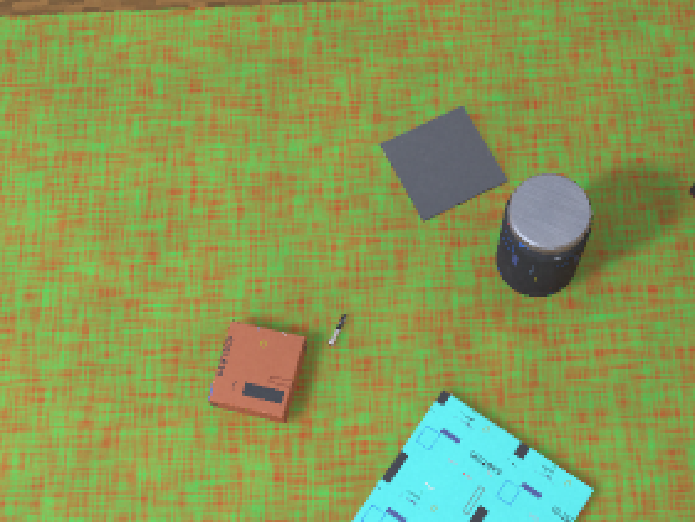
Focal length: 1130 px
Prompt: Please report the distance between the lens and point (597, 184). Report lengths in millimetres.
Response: 1120

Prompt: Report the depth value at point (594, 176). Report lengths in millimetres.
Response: 1123

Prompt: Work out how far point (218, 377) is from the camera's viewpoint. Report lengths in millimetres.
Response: 1044

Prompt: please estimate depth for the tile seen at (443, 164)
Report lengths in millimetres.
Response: 1134

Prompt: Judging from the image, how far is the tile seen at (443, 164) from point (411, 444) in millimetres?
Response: 288

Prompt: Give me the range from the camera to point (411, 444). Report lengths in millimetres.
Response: 1026

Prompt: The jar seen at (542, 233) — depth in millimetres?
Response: 970

